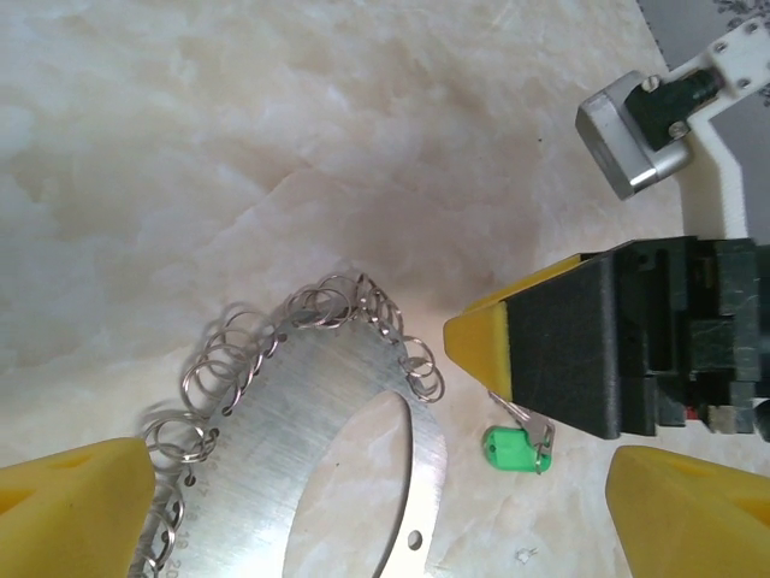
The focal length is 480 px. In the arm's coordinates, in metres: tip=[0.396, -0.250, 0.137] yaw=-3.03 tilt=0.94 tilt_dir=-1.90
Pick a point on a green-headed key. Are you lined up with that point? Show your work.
Green-headed key: pixel (511, 448)
Going straight down, the gripper lands at: (228, 466)
Error right in the image ≈ 0.152 m
Error up in the image ≈ 0.011 m
Image right, in the arm's axes = (cos(yaw), sin(yaw)) = (cos(-3.03), sin(-3.03)) = (-0.994, -0.111)
Image up, in the arm's axes = (-sin(yaw), cos(yaw)) = (0.111, -0.994)
Move = error right · image right + error up · image up = 0.152 · (-0.994, -0.111) + 0.011 · (0.111, -0.994) = (-0.150, -0.028) m
New position = tip + move = (0.396, -0.250) + (-0.150, -0.028) = (0.246, -0.278) m
Length of the move = √((-0.150)² + (-0.028)²) = 0.153 m
Lined up (within 0.02 m)? 0.153 ≥ 0.02, so no
